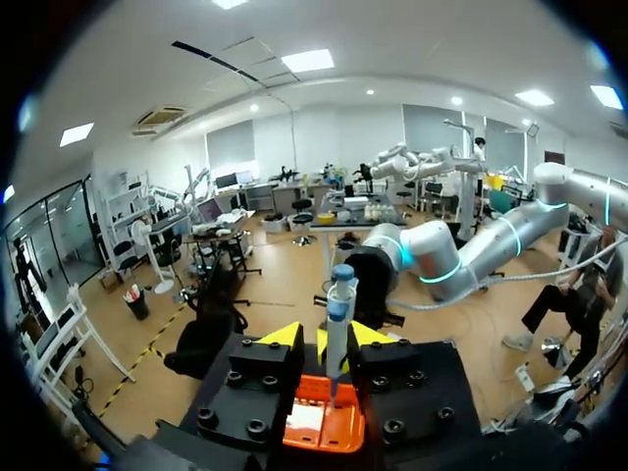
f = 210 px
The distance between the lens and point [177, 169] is 416.4 centimetres.
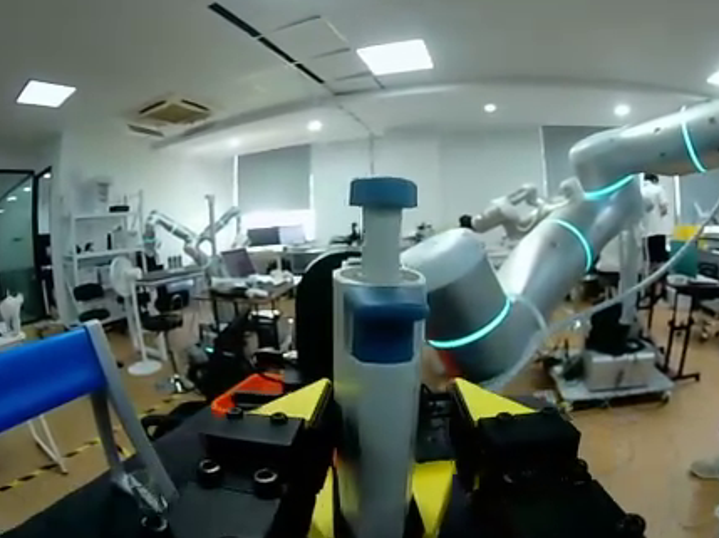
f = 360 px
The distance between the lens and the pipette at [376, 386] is 8.0 centimetres.
